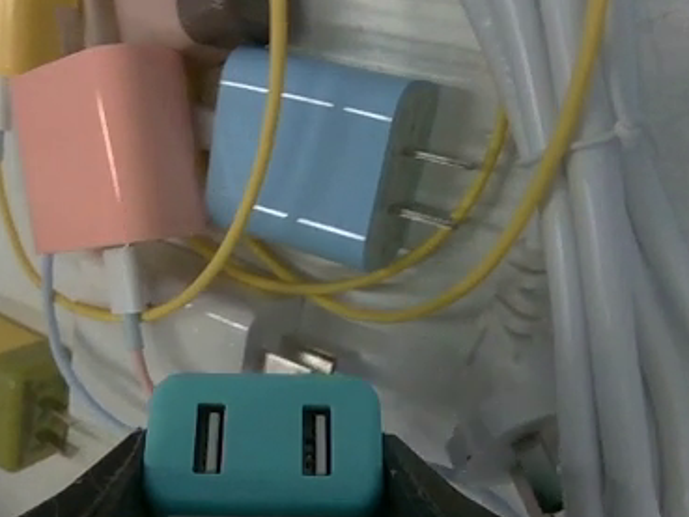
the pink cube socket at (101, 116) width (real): 1.5 inches
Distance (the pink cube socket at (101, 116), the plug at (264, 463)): 3.1 inches
